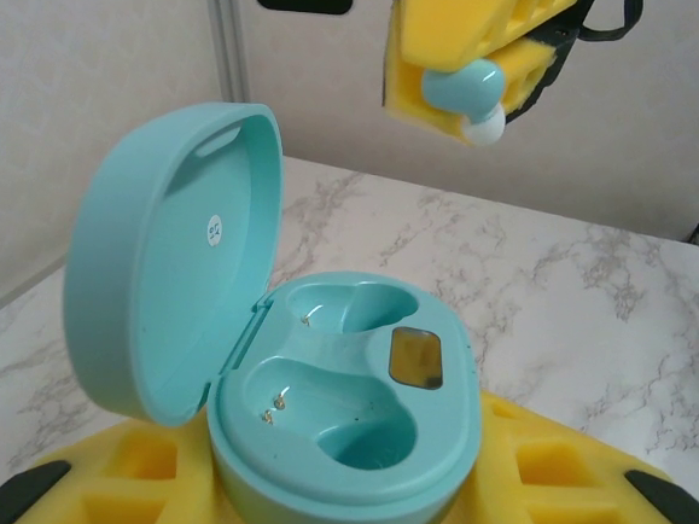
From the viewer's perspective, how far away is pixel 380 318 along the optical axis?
0.318ft

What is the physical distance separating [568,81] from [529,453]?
2.141 ft

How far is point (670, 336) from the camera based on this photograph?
0.469 metres

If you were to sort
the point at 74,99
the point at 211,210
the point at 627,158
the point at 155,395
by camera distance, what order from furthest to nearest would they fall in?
the point at 627,158, the point at 74,99, the point at 211,210, the point at 155,395

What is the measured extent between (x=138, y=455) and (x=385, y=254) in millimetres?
510

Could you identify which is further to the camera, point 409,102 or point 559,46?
point 559,46

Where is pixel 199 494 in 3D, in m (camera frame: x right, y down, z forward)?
(-0.018, 0.027, 0.054)

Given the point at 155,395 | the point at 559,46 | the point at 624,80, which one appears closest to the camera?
the point at 155,395

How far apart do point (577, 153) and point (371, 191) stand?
0.289 metres

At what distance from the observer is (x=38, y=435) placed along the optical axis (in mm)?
374

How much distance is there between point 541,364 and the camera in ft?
1.444

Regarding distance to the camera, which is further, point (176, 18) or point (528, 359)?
point (176, 18)

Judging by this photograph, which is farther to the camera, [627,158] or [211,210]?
[627,158]

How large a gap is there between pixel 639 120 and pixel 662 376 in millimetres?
341

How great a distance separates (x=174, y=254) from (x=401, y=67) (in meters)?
0.087

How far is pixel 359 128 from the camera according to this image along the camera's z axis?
30.07 inches

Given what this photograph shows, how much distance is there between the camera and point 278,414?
66 millimetres

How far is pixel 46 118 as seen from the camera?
517 mm

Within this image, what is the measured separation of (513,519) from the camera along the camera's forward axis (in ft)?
0.168

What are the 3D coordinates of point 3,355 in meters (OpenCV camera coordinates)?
(-0.332, 0.090, 0.438)

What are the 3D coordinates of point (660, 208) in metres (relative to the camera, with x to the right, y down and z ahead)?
(0.429, -0.074, 0.651)

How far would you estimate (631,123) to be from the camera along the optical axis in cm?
60.7

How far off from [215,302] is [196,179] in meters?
0.025
